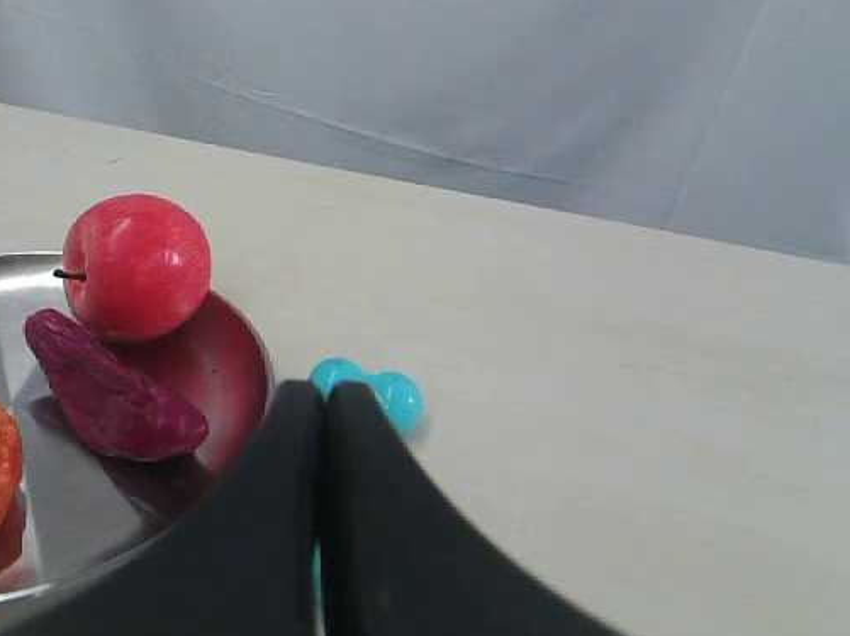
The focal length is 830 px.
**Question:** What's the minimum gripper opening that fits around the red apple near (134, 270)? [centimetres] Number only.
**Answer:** 8

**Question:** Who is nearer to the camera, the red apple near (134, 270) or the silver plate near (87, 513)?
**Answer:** silver plate

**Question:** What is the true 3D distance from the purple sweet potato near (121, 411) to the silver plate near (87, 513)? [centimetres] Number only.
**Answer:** 5

